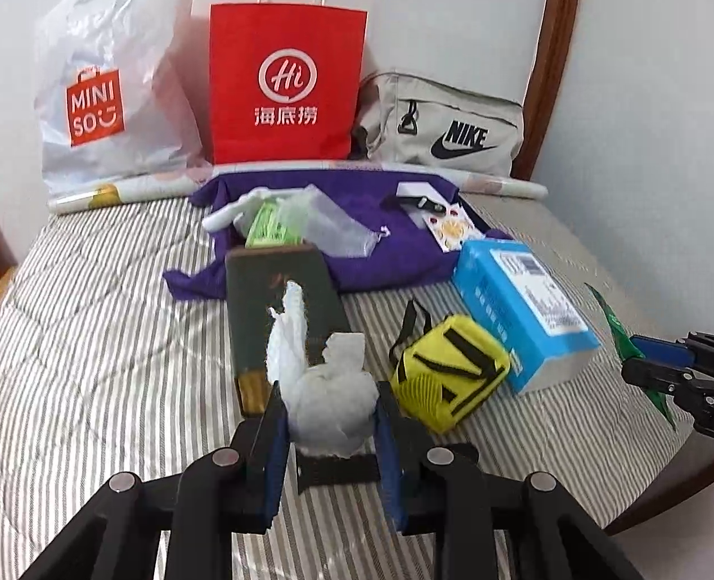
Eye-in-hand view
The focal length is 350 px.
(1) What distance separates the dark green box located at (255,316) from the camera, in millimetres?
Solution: The dark green box located at (255,316) sits about 215 mm away.
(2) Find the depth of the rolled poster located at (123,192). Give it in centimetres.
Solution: Maybe 37.9 cm.
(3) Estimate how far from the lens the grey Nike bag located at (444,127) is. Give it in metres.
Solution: 0.532 m or so.
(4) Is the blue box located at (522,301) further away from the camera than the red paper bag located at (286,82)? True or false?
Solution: false
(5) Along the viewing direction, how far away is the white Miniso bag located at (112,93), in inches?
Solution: Estimated at 11.8 in.
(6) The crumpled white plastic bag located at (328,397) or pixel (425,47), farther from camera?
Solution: That would be pixel (425,47).
